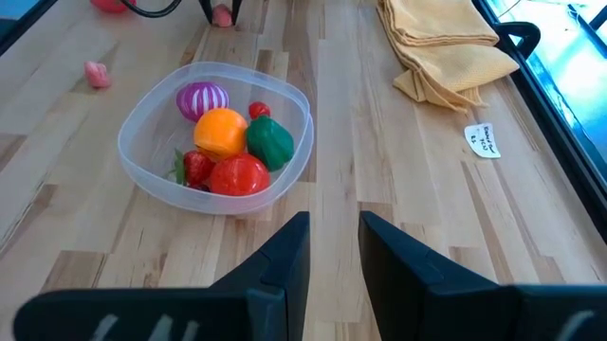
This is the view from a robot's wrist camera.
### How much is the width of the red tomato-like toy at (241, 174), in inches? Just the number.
2.0

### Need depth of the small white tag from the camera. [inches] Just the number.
16.1

